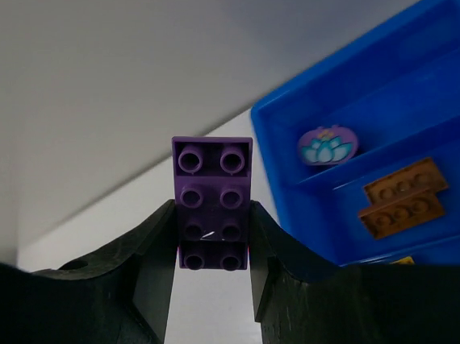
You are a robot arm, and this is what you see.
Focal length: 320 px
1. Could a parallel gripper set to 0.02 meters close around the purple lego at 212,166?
nope
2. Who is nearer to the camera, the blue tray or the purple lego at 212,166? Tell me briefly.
That's the purple lego.
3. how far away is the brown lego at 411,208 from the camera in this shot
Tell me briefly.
I'd say 0.272 meters.
